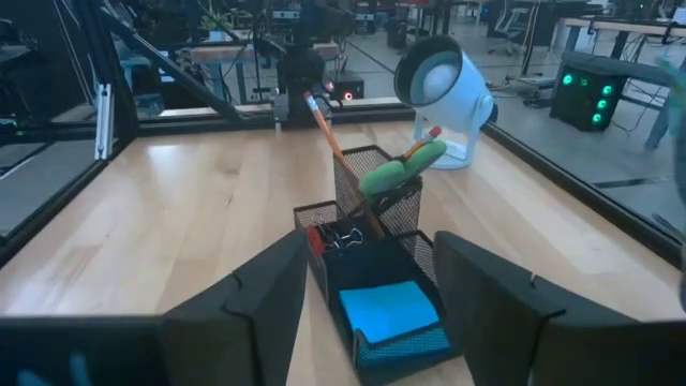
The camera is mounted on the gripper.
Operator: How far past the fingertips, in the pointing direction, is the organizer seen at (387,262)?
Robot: 0.199 meters
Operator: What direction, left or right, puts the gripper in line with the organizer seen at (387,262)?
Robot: right
